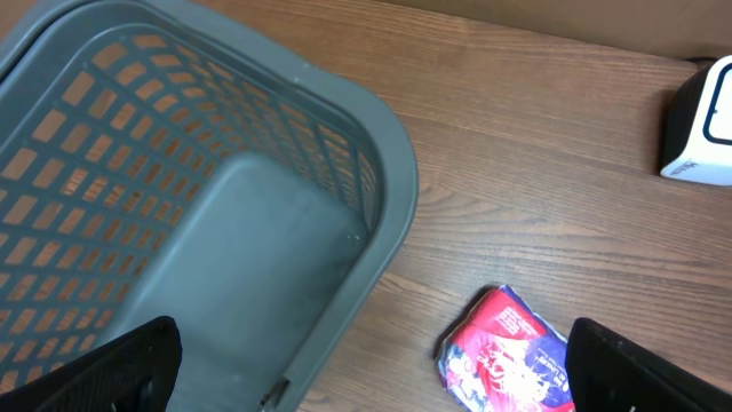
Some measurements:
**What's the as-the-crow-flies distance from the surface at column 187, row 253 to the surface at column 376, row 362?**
About 27.7 centimetres.

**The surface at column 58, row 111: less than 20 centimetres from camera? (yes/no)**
No.

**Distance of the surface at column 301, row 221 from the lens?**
About 47.4 centimetres.

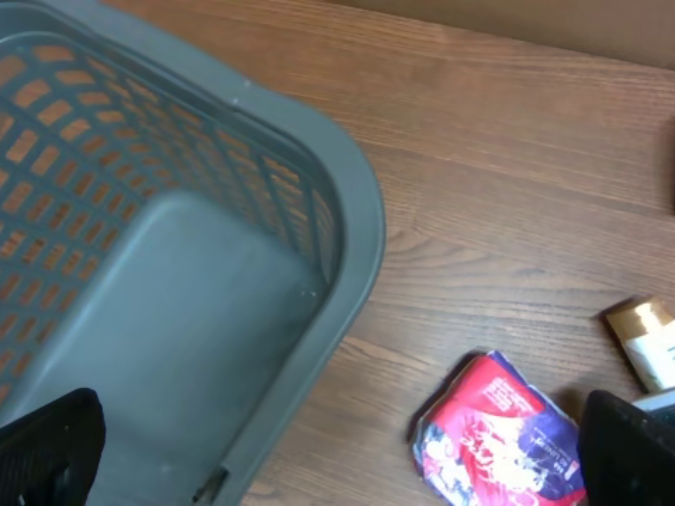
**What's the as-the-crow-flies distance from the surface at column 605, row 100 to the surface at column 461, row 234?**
About 22.1 centimetres.

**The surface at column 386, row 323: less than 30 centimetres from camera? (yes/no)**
No.

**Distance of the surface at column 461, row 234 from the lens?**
About 48.4 centimetres.

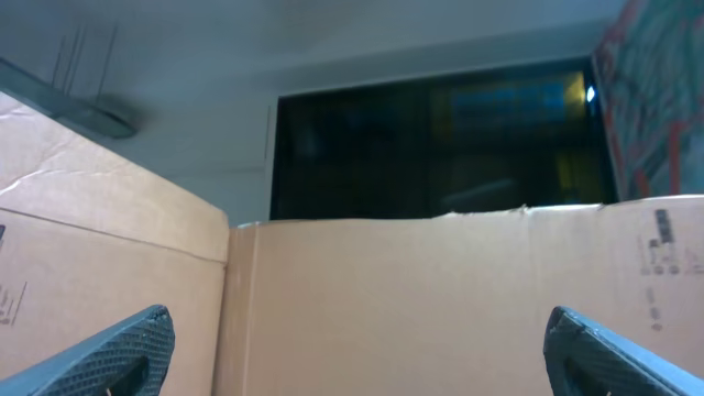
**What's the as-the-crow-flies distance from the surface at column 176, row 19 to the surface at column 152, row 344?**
About 320.6 centimetres.

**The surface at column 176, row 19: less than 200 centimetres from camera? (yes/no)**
No.

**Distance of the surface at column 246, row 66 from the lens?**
About 299.0 centimetres.

